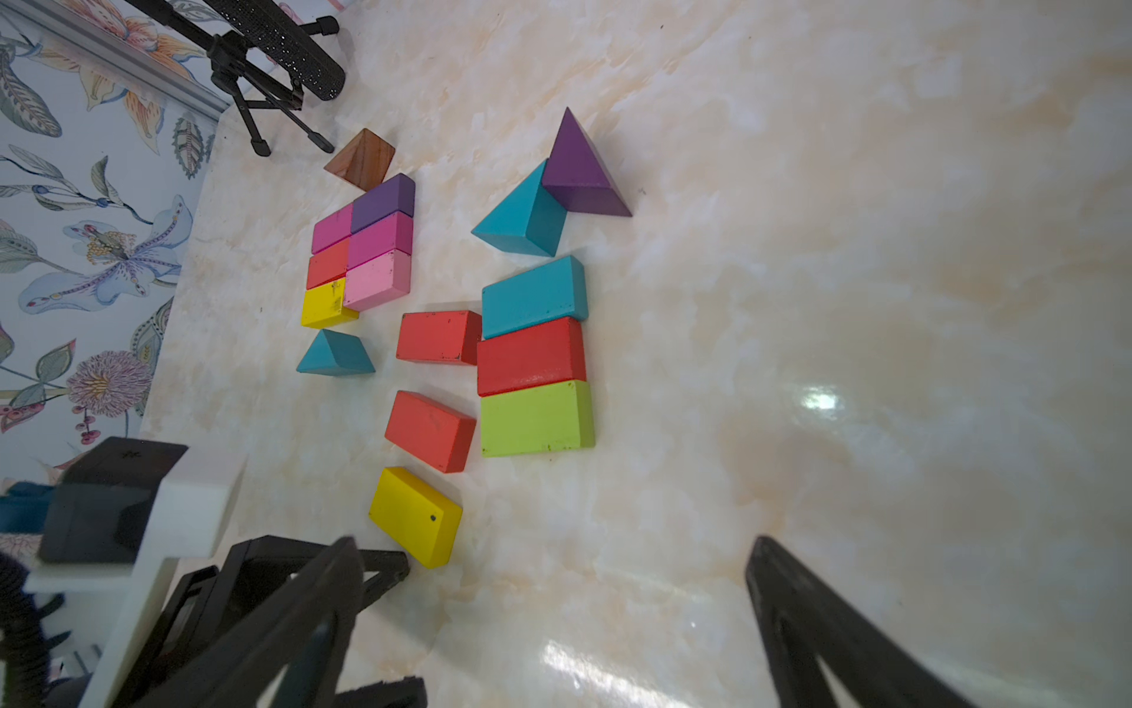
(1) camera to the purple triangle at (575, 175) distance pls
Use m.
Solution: 0.195 meters
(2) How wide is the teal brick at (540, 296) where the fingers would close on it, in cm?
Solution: 2.9 centimeters
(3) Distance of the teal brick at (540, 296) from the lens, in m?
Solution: 0.210 meters
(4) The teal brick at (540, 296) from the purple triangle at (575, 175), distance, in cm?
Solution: 5.9 centimeters
